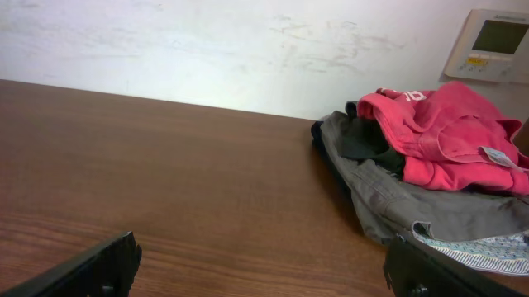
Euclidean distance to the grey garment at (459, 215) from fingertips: 32 cm
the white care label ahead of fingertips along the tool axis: 21 cm
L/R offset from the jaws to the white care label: right by 28 cm
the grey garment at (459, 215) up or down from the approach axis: down
